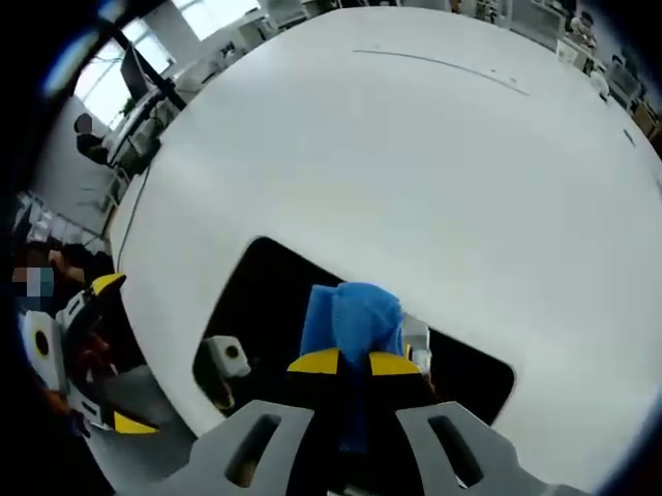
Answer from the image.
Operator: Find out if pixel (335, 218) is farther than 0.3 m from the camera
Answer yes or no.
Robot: no
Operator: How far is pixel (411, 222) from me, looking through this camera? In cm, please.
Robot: The depth of pixel (411, 222) is 15.1 cm.
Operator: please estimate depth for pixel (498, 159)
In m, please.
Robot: Pixel (498, 159) has a depth from the camera of 0.150 m.
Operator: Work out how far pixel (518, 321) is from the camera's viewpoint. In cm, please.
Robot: Seen from the camera, pixel (518, 321) lies at a depth of 11.2 cm.
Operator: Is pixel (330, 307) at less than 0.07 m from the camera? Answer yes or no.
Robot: no
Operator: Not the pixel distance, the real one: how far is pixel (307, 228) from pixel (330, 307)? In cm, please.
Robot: From pixel (307, 228) to pixel (330, 307) it is 7.3 cm.
